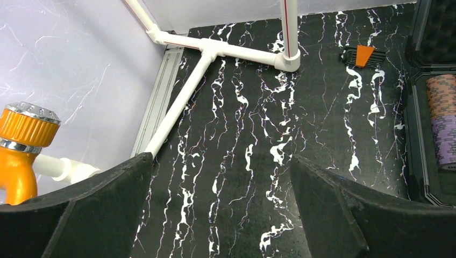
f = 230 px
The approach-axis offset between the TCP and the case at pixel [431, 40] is 10.1 in.
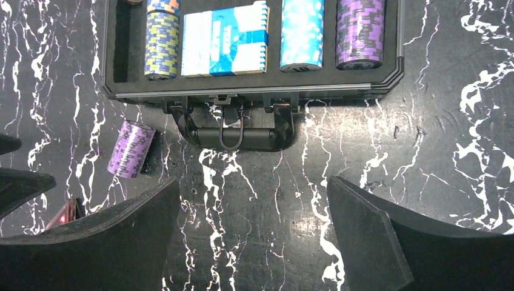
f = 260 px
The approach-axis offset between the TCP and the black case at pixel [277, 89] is 4.9 in.
